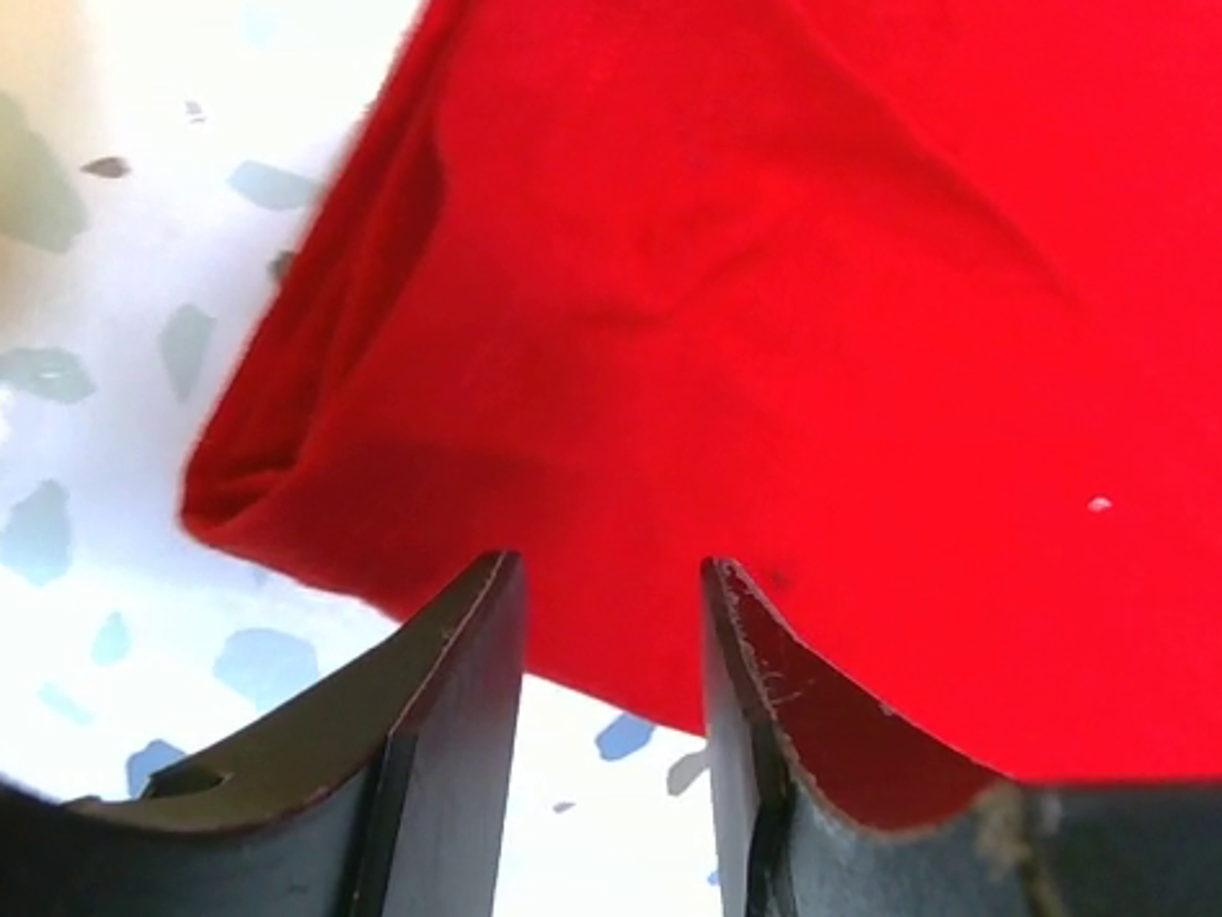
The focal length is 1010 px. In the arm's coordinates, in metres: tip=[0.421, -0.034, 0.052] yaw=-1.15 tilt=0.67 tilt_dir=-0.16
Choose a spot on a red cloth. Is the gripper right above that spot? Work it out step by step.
Red cloth: at (915, 200)
Where the gripper would land: (532, 486)
Gap right in the picture ~ 0.079 m
Gap up in the picture ~ 0.049 m
Picture right, in the arm's axes = (cos(yaw), sin(yaw)) = (cos(-1.15), sin(-1.15)) = (0.408, -0.913)
Picture up, in the arm's axes = (-sin(yaw), cos(yaw)) = (0.913, 0.408)
Move = gap right * picture right + gap up * picture up = 0.079 * (0.408, -0.913) + 0.049 * (0.913, 0.408) = (0.077, -0.052) m
New position = tip + move = (0.421, -0.034) + (0.077, -0.052) = (0.498, -0.086) m
Length of the move = sqrt(0.077**2 + (-0.052)**2) = 0.093 m
Lined up (within 0.02 m)? 0.093 >= 0.02, so no
